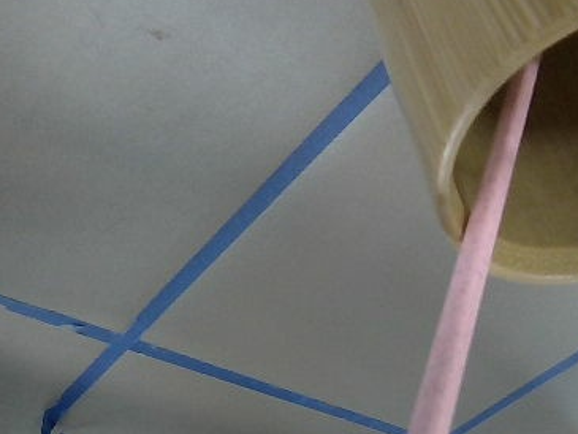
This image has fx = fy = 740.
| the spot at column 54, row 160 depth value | 301 millimetres |
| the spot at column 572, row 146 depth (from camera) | 209 millimetres |
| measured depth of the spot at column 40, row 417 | 426 millimetres |
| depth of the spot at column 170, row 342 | 392 millimetres |
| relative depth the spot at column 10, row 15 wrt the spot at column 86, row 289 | -98 millimetres |
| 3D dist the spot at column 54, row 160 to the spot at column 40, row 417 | 191 millimetres |
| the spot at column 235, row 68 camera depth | 280 millimetres |
